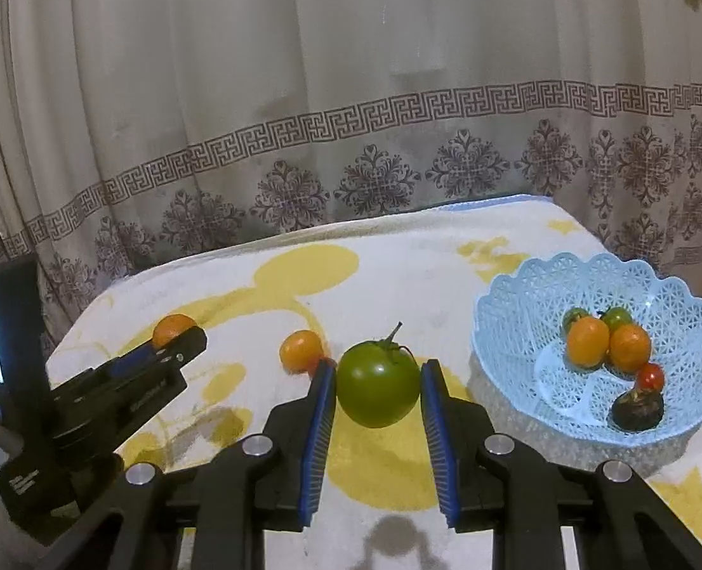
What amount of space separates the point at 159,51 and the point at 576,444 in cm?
72.5

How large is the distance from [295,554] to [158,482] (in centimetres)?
21.1

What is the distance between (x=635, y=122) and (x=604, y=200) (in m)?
0.155

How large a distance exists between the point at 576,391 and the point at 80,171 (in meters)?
0.795

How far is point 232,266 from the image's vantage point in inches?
22.88

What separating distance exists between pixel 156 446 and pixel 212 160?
452mm

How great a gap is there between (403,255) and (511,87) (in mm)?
337

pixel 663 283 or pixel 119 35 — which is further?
pixel 119 35

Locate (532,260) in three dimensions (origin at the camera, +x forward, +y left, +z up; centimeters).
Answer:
(33.2, -16.7, 2.2)

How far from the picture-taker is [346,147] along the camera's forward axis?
0.597 meters

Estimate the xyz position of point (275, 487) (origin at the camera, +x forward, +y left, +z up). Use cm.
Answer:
(7.1, 1.6, -4.1)

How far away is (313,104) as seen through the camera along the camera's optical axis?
0.561 metres

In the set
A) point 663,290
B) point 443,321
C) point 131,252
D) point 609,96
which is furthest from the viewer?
point 131,252

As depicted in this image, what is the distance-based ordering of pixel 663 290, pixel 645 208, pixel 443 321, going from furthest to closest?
pixel 645 208 → pixel 443 321 → pixel 663 290

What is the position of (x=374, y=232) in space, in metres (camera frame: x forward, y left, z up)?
(0.573, -0.035, 0.078)

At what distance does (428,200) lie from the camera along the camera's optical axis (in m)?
0.661

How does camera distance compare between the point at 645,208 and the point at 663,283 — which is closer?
the point at 663,283

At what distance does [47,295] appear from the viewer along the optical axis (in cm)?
60.5

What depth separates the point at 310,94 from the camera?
551 mm

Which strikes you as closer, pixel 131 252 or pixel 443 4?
pixel 443 4

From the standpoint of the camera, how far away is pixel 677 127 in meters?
0.518

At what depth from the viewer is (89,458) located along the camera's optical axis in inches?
5.40

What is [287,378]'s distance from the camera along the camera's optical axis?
369 mm
